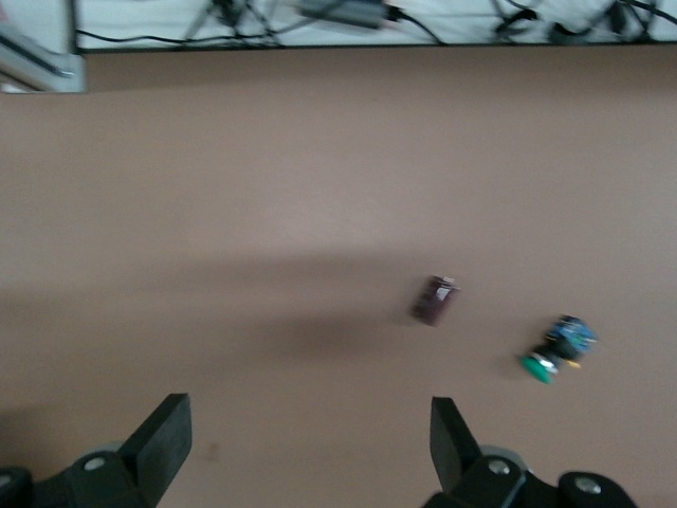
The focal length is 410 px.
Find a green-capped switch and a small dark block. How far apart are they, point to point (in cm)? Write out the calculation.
Green-capped switch: at (557, 349), depth ≈ 45.6 cm
Small dark block: at (435, 300), depth ≈ 44.9 cm
Offset in the image plane ≈ 15.1 cm
Depth offset = 45.6 - 44.9 = 0.7 cm
Distance = sqrt(offset in the image plane^2 + depth offset^2) = sqrt(15.1^2 + 0.7^2) = 15.1 cm
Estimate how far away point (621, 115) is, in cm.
46.5
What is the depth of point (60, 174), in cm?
45.5
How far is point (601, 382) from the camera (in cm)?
48.1
